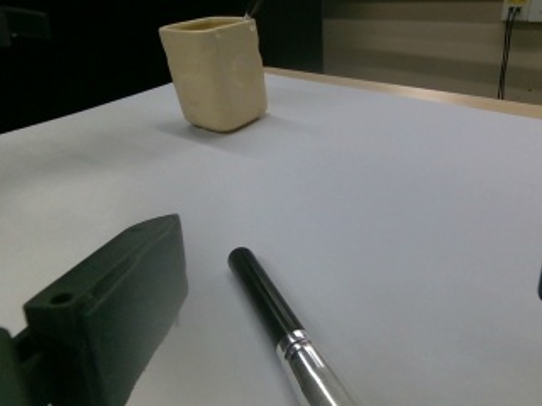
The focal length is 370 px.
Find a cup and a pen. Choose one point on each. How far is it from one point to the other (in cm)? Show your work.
Cup: at (210, 44), depth: about 35.9 cm
Pen: at (276, 317), depth: about 17.9 cm
Difference across the image: about 22.9 cm
Depth difference = 35.9 - 17.9 = 18.0 cm
Straight-line distance = sqrt(difference across the image^2 + depth difference^2) = sqrt(22.9^2 + 18.0^2) = 29.1 cm
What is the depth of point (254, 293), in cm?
19.6
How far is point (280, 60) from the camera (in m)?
1.246
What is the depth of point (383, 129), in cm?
39.1
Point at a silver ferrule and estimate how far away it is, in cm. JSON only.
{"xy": [319, 383], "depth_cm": 14.9}
